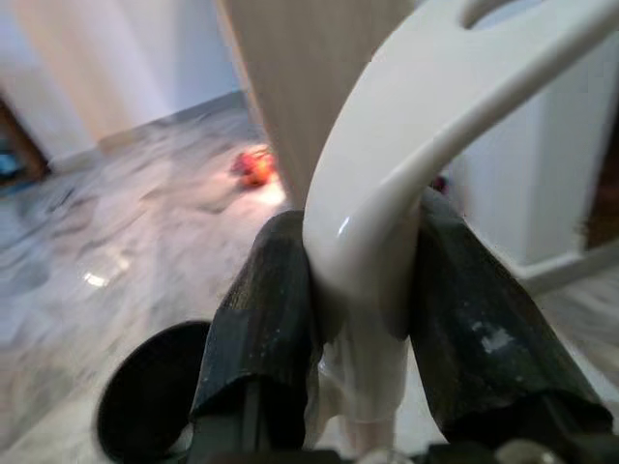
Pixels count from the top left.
> Farther one, the spot at (535, 174) or the spot at (551, 406)?
A) the spot at (535, 174) B) the spot at (551, 406)
A
> Distance of the spot at (354, 23) from the lens?
A) 152.5 cm B) 92.7 cm
B
> distance camera the spot at (328, 65)
A) 142.5 cm B) 96.9 cm
B
